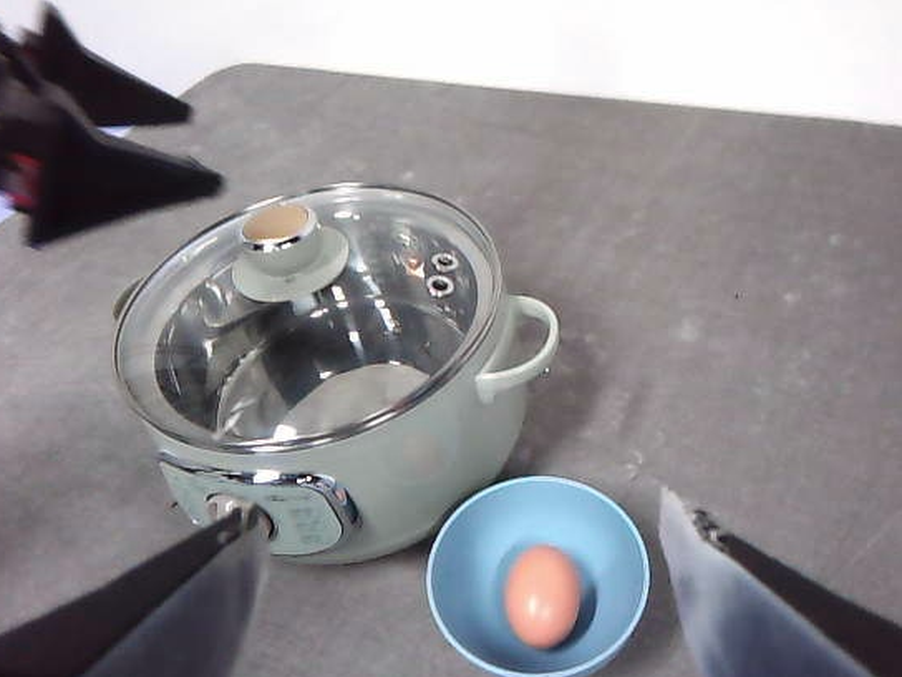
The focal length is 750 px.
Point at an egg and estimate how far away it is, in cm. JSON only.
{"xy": [543, 588], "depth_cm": 41.3}
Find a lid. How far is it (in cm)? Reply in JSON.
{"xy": [332, 349], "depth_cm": 55.2}
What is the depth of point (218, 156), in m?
0.885
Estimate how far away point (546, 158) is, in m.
0.778
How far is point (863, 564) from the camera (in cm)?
43.5
